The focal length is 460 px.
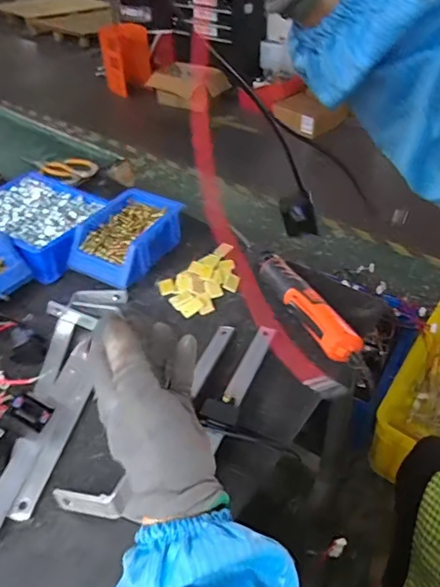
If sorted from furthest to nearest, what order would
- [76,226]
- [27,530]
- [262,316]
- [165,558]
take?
[76,226], [262,316], [27,530], [165,558]

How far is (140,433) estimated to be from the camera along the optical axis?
0.33m

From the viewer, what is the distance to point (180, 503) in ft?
1.05

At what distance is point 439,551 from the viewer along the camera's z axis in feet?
2.08

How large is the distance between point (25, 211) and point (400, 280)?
145.2cm

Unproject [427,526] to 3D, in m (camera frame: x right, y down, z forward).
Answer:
(0.293, 0.321, 0.682)

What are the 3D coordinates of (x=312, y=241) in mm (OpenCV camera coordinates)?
(404, -236, 1986)

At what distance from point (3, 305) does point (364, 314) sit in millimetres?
477

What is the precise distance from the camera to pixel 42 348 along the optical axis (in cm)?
59.2

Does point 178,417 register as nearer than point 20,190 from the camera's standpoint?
Yes

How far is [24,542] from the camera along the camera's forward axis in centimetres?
45.3

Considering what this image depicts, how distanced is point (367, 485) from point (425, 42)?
117.2 cm

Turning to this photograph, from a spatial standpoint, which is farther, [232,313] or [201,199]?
[201,199]

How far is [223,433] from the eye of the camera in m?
0.49

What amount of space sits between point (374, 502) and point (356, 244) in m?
1.09

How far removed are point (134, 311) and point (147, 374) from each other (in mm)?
319

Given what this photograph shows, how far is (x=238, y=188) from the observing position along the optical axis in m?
2.20

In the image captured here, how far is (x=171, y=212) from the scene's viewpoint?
712 mm

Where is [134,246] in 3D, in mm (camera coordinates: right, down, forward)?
(-117, -69, 657)

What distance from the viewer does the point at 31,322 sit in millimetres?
632

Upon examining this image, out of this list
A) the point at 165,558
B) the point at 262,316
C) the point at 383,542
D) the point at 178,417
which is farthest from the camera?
the point at 383,542

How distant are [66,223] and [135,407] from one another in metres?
0.46

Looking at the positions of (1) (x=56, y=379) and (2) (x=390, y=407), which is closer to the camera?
(1) (x=56, y=379)
